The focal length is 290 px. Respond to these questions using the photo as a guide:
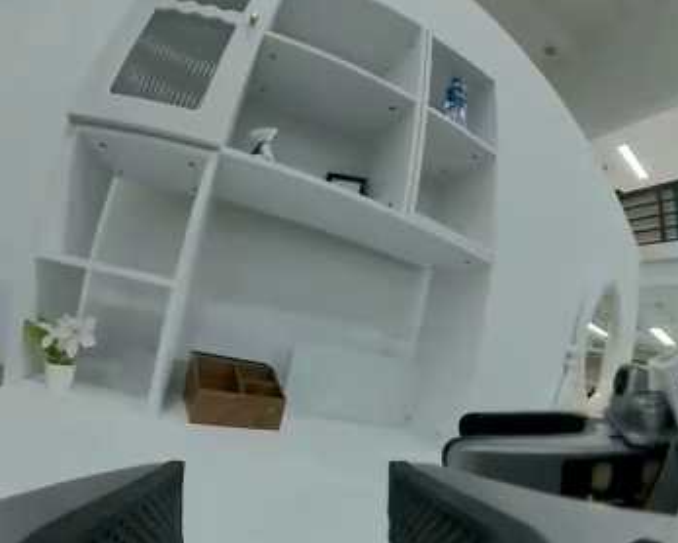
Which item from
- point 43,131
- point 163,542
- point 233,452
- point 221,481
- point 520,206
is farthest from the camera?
point 520,206

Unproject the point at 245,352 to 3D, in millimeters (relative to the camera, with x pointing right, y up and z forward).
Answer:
(-249, -215, 739)

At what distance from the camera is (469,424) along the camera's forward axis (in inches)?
8.11

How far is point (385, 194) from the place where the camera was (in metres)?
0.738

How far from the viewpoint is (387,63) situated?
0.912 metres

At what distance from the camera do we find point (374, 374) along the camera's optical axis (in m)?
0.811

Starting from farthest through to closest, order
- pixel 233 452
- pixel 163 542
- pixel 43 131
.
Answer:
pixel 43 131, pixel 233 452, pixel 163 542

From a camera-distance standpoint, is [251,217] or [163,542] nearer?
[163,542]

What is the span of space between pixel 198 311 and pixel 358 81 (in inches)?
27.48

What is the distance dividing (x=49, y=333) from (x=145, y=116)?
41.6 cm

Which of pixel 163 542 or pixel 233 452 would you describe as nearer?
pixel 163 542

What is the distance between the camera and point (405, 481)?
0.077m

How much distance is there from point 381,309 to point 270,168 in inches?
21.40

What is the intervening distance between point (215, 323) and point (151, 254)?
9.78 inches

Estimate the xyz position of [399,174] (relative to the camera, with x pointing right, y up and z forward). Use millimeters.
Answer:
(143, 227, 699)

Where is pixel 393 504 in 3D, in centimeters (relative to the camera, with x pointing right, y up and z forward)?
(2.1, -7.6, 8.0)

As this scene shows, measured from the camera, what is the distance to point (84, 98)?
1.273 ft

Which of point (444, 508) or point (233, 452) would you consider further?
point (233, 452)

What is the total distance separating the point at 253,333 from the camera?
0.753 m

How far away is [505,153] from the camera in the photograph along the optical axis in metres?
0.826

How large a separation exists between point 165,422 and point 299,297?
19.04 inches

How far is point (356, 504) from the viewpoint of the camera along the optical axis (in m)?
0.336

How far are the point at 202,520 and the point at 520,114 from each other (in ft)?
4.675
